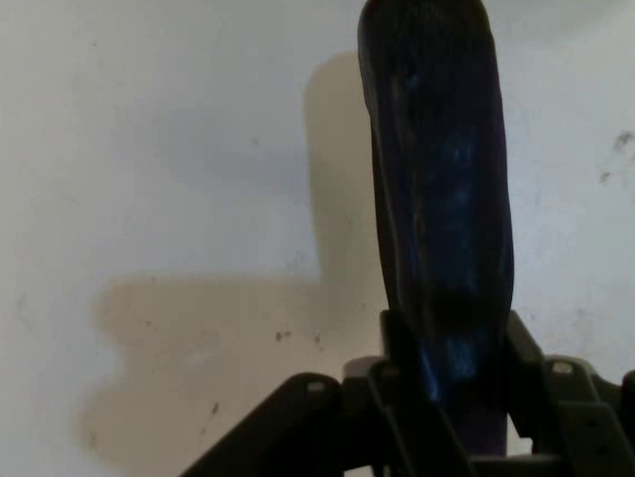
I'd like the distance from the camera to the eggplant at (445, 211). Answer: Roughly 156 millimetres.
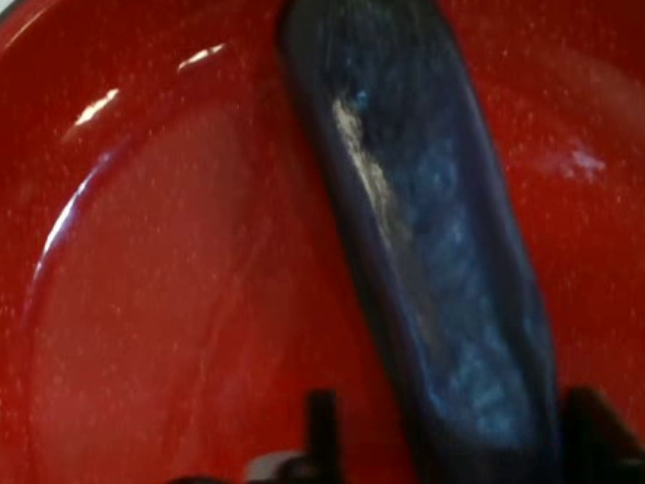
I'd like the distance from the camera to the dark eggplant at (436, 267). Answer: Roughly 197 millimetres.
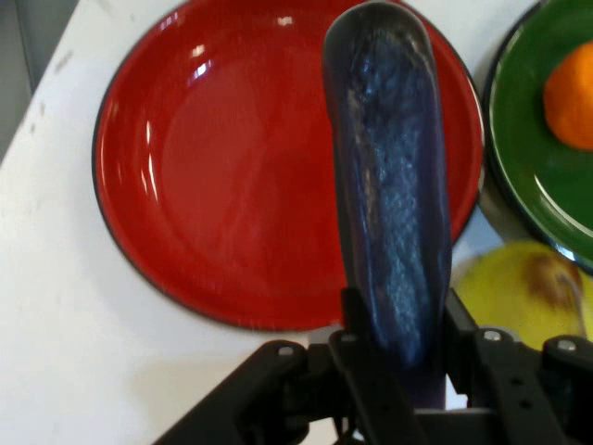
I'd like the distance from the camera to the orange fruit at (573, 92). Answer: Roughly 336 millimetres.
